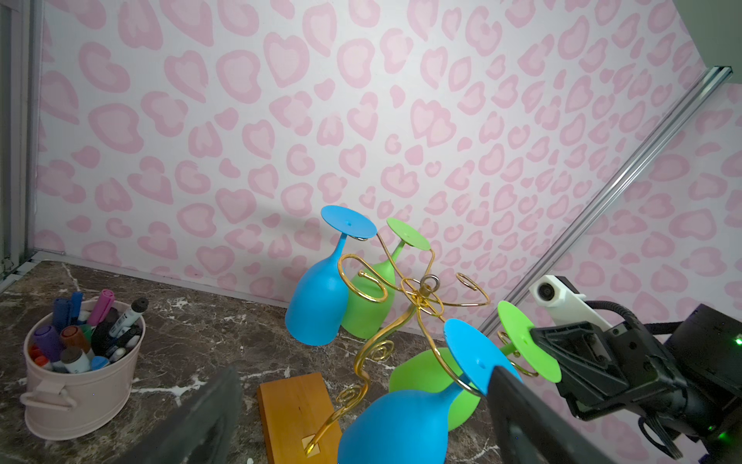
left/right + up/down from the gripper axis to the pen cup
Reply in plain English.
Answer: That's 302 millimetres to the left and 185 millimetres down.
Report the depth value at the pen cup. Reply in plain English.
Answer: Roughly 271 millimetres from the viewpoint.
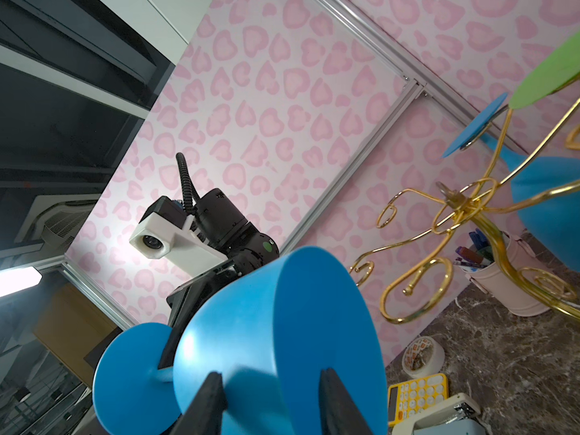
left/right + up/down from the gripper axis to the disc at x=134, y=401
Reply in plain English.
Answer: That's 95 millimetres to the left and 97 millimetres down.
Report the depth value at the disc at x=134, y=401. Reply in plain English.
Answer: Roughly 190 millimetres from the viewpoint.
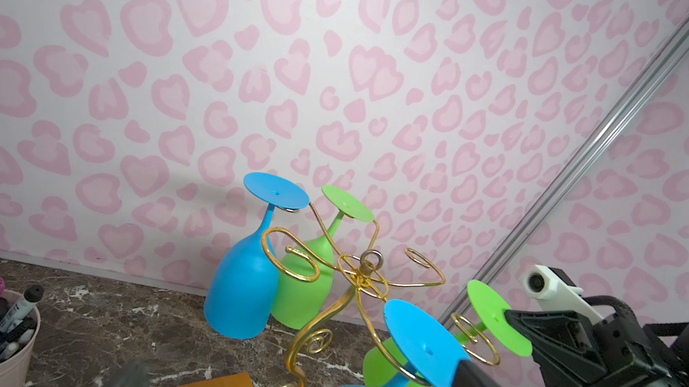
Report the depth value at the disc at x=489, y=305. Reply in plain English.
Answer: Roughly 321 millimetres from the viewpoint.
